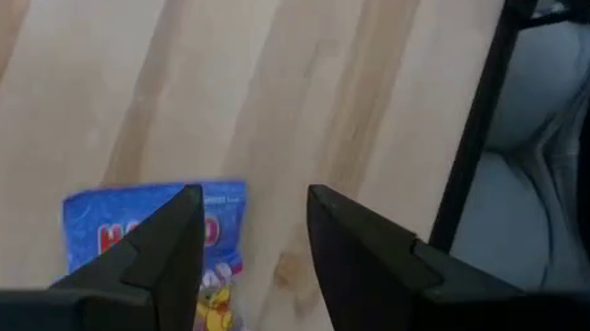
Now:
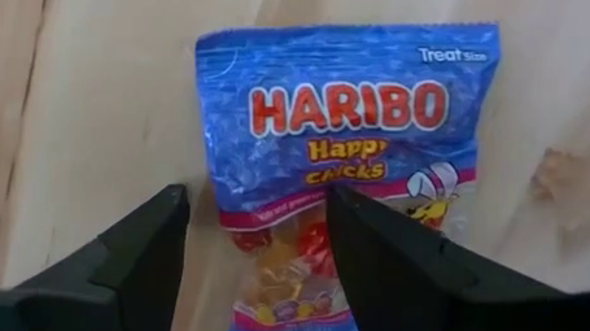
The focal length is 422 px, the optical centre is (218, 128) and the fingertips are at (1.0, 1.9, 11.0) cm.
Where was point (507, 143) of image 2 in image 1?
[258, 250]
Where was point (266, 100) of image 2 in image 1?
[109, 233]
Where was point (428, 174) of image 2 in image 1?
[214, 271]
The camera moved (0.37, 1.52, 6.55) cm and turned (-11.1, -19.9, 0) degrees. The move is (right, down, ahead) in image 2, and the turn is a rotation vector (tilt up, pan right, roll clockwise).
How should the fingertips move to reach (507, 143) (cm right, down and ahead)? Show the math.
Match in image 1: (258, 250)
Lens distortion: small
Corrected for the turn = (258, 250) rotated by (11.1, 19.9, 0) degrees = (413, 172)
Shift in x = 413 − 507 = -94 px
Pixels from centre = 413 − 218 = 195 px
Depth = (focal length × move right − pixels from centre × move ahead) / shift = (422 × 0.37 − 195 × 6.55) / (-94) = (156.14 − 1277.25) / (-94) = -1121.11 / (-94) = 11.9 cm
Right of the camera = (x − centre x) × depth / focal length = (507 − 218) × 11.9 / 422 = 8.1 cm
Down from the camera = (y − centre y) × depth / focal length = (143 − 128) × 11.9 / 422 = 0.4 cm
From the fingertips = (right, down, depth) − fingertips = (8.1, 0.4, 11.9) − (1.0, 1.9, 11.0) = (7.1, -1.5, 0.9) cm
Would the fingertips close on that exact spot? no
